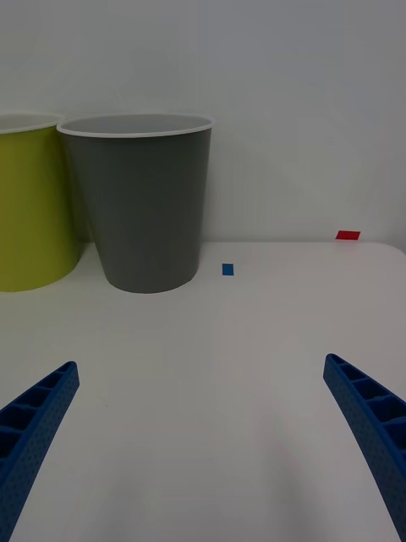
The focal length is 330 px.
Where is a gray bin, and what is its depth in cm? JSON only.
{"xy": [143, 195], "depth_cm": 40.5}
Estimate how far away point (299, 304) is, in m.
0.476
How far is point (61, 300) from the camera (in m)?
0.484
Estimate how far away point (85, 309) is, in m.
0.466
